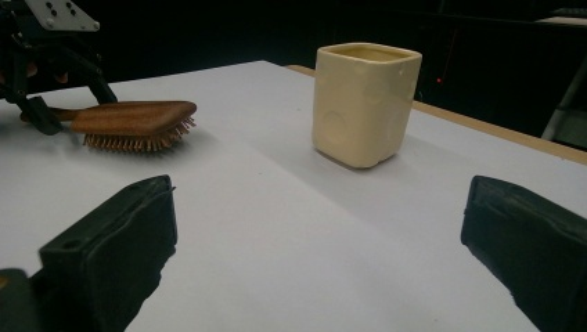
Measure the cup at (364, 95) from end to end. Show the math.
Actual size ~ 13.8 cm
Endpoints: (355, 167), (371, 43)
Size in the image = sqrt((371 - 355)**2 + (167 - 43)**2) = 125 px
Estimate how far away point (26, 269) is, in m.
0.198
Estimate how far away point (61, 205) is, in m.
0.253
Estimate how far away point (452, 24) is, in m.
1.014
